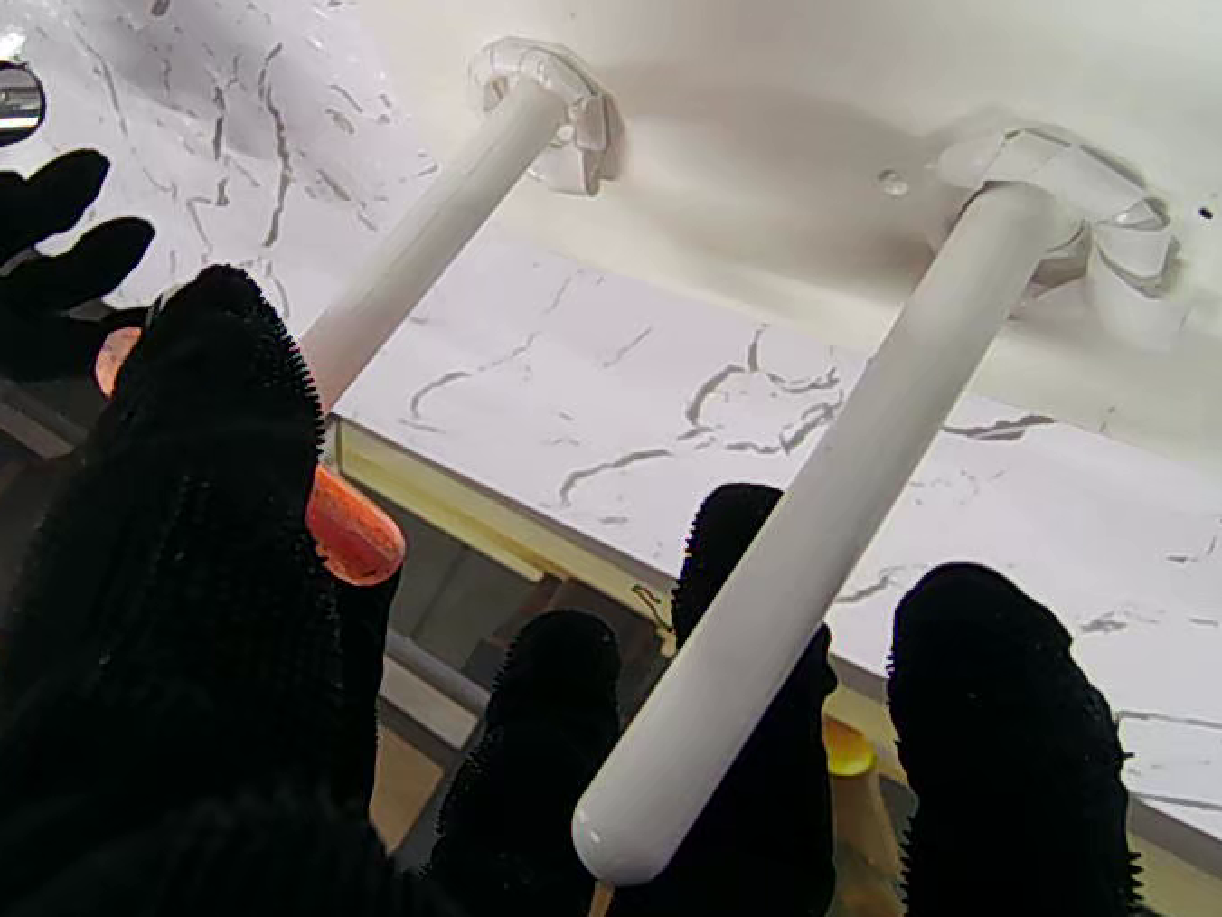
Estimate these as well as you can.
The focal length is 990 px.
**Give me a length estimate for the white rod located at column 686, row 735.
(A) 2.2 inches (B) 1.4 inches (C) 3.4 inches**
C

